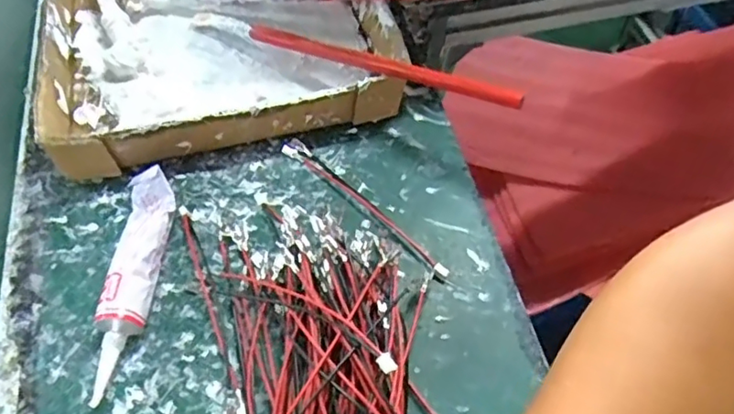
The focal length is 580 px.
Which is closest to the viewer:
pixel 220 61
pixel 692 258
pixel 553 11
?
pixel 692 258

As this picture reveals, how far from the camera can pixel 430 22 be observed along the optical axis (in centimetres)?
50.1

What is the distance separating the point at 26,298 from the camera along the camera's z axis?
1.085ft

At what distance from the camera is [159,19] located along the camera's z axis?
1.510 ft

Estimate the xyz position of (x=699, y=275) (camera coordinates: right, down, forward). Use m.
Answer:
(0.131, 0.027, 0.229)

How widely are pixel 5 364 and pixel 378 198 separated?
0.226 m

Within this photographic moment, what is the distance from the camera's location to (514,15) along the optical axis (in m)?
0.505

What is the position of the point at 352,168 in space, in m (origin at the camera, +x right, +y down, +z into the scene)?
(-0.009, -0.025, 0.378)

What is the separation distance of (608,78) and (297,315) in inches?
35.18

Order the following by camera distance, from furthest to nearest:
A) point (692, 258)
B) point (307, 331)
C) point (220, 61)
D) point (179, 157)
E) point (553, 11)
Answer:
point (553, 11) → point (220, 61) → point (179, 157) → point (307, 331) → point (692, 258)

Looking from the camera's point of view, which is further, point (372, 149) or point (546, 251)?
point (546, 251)

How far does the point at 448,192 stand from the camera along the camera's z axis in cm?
36.5

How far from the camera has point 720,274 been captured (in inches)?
8.87

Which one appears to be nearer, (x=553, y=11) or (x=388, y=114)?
(x=388, y=114)

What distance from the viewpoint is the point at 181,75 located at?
42.7 centimetres

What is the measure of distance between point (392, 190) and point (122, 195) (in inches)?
6.73

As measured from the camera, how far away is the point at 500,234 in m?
0.935

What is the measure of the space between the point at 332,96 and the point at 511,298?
16.5cm

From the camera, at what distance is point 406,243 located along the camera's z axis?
0.342m

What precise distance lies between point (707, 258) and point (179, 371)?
254 mm

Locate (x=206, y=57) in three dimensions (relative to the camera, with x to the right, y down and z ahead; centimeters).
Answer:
(-12.1, -11.3, 44.0)

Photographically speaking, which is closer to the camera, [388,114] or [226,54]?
[388,114]

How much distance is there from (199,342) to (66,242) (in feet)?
0.361
